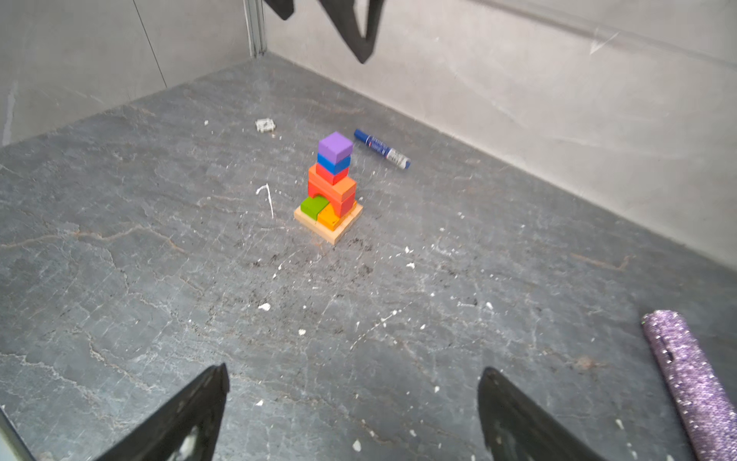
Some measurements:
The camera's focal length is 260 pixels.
The purple cube is located 253 mm from the end effector's fingertips.
